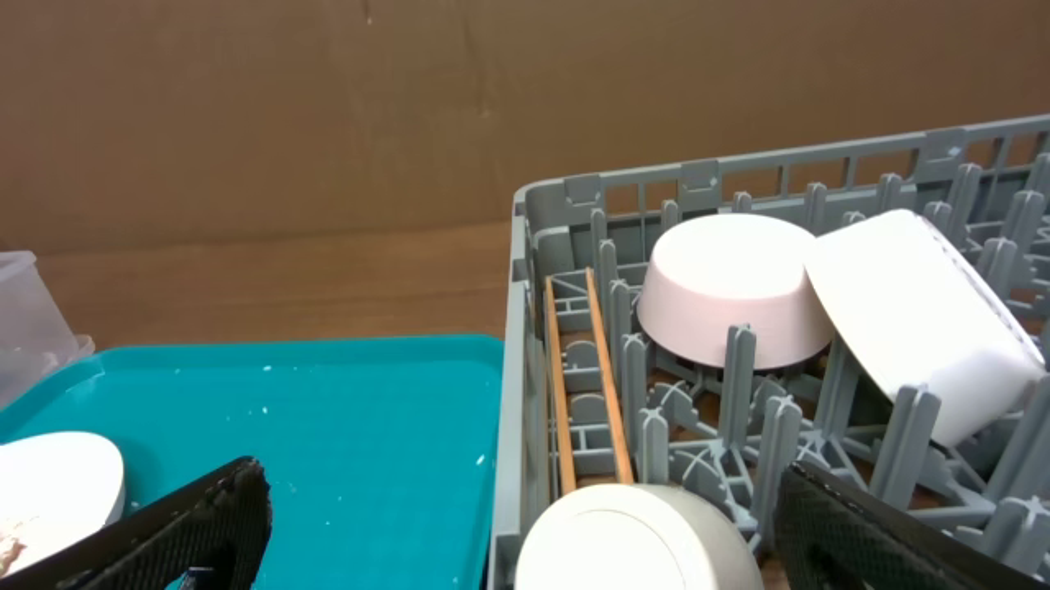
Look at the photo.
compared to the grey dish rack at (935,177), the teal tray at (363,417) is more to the left in this shot.
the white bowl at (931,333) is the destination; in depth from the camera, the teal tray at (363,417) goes closer
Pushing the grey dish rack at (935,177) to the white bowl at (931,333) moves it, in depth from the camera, closer
